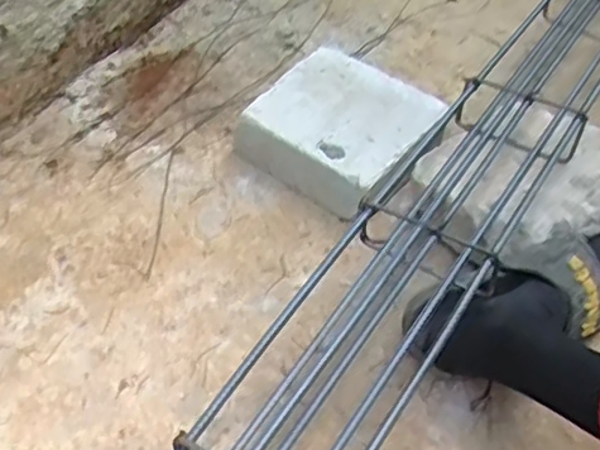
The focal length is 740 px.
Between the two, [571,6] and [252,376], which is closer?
[252,376]

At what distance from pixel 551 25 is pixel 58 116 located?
2.609ft

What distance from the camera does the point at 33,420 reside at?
0.738 m

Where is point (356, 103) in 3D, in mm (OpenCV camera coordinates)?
(76, -163, 990)

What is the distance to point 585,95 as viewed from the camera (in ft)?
3.420

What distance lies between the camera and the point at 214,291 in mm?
860

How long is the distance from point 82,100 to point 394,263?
0.565m

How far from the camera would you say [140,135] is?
1.042 meters

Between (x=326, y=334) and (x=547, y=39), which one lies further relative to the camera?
(x=547, y=39)

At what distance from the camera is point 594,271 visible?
79.2 centimetres

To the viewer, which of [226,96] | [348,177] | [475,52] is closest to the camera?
[348,177]

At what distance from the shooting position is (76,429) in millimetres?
731

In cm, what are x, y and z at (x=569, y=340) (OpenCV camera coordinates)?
(25.8, 11.1, 71.2)

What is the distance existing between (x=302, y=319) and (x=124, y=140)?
389 mm

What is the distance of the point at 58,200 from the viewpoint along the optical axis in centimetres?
95.6

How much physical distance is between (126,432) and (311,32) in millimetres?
757

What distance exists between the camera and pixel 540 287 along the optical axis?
0.749 m

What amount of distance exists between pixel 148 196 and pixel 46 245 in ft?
0.468

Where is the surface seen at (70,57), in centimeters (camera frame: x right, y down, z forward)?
(-33.4, -24.3, 107.2)

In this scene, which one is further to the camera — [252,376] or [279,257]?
[279,257]

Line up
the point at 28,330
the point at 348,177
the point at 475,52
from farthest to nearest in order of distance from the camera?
the point at 475,52 > the point at 348,177 > the point at 28,330

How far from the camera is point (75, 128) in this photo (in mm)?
1044

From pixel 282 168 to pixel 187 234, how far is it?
148 mm
